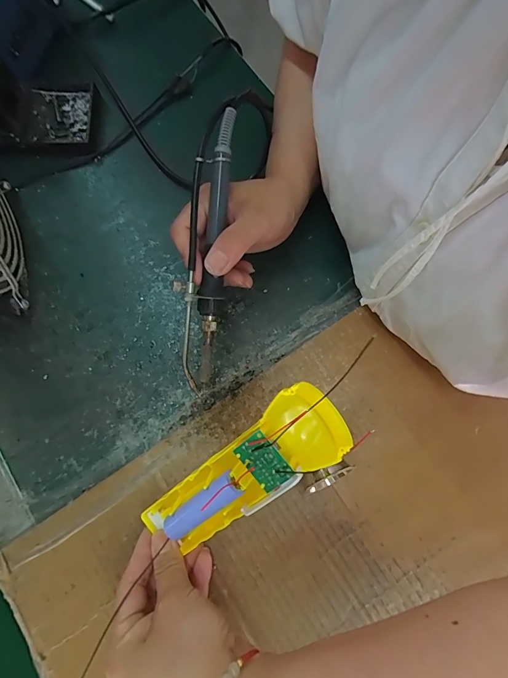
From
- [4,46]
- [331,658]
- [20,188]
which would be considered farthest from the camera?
[20,188]

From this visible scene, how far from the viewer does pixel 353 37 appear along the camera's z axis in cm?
20.8

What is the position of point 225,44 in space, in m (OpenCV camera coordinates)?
(-0.029, -0.303, 0.364)

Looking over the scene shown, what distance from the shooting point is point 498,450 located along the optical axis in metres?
0.279

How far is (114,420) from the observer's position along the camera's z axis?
11.53 inches

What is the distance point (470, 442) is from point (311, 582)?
16.4 cm

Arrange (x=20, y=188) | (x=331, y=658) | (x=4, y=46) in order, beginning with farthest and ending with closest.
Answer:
1. (x=20, y=188)
2. (x=4, y=46)
3. (x=331, y=658)

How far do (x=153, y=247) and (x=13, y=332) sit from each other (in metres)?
0.139

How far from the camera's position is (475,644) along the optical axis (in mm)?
154

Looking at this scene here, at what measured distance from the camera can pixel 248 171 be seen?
1.042 ft

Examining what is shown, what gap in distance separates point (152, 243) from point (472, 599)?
332 mm

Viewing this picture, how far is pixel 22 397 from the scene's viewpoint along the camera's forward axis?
0.960ft

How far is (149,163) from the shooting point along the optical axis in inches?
13.59

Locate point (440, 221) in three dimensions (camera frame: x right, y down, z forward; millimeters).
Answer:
(105, -66, 199)

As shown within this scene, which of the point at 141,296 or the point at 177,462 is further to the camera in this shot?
the point at 141,296

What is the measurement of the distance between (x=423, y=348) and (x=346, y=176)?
0.135m

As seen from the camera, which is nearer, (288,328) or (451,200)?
(451,200)

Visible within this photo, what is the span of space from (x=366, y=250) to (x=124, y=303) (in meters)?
0.211

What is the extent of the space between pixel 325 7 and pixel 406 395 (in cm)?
27.9

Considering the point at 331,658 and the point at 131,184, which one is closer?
the point at 331,658

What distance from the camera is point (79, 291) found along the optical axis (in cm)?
31.3

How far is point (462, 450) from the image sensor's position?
280 mm

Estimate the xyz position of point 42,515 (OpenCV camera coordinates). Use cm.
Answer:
(-16.1, 13.5, 27.0)
